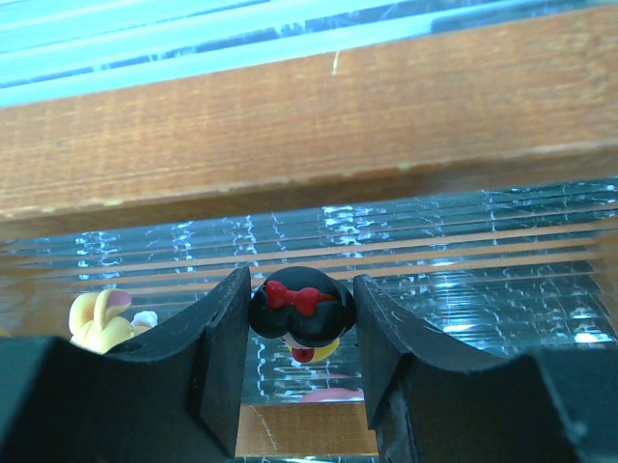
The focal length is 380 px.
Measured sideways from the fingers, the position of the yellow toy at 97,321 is 0.08 m to the left.
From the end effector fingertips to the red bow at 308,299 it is 0.02 m.
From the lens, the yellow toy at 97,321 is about 0.14 m away.
